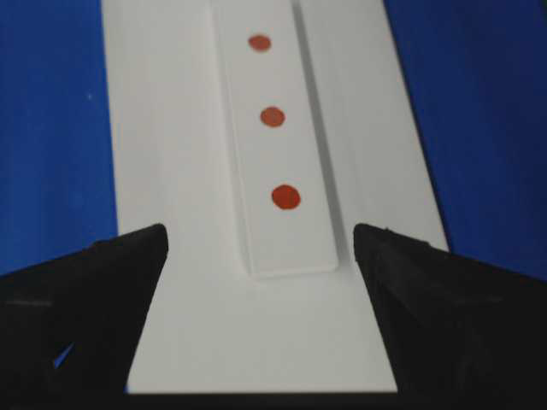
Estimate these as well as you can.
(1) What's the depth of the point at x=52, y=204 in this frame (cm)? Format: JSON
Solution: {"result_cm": 37.0}
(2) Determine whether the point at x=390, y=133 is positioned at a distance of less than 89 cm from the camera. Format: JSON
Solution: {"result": true}
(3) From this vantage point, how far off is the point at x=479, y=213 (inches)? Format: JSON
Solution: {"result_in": 15.0}
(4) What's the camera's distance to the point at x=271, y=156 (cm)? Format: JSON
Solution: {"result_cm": 37.7}
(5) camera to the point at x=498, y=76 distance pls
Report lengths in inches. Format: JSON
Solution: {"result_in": 16.3}
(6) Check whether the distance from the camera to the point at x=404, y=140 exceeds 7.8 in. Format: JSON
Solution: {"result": true}
